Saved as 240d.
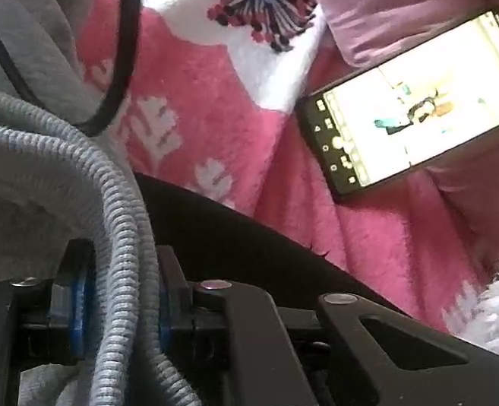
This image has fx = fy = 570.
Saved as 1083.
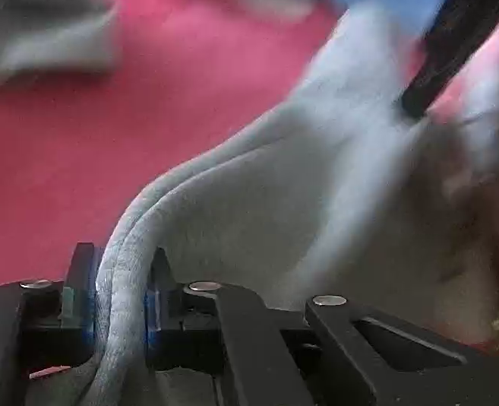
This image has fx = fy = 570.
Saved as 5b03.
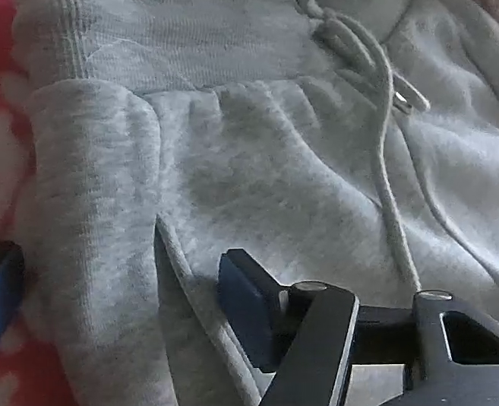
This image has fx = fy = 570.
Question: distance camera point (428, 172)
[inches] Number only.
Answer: 11.1

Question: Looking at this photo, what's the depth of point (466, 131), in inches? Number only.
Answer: 13.2

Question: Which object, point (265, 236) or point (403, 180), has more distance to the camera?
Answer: point (403, 180)

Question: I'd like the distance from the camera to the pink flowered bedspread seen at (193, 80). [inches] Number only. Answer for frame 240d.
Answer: 14.2

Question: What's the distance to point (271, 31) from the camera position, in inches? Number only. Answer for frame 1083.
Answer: 21.6

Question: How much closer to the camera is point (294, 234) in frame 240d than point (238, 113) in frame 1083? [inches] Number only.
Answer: 2.7

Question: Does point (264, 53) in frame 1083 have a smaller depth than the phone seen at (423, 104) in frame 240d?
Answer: no

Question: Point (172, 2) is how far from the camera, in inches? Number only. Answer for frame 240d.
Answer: 14.9

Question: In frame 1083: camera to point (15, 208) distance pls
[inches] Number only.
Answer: 11.1

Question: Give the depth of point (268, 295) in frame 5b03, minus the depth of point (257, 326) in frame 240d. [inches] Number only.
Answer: 1.0

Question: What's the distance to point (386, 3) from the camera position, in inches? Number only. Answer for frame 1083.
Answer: 27.0

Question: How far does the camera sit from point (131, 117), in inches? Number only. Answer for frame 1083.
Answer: 14.6

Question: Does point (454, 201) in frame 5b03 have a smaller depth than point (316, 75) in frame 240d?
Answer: yes

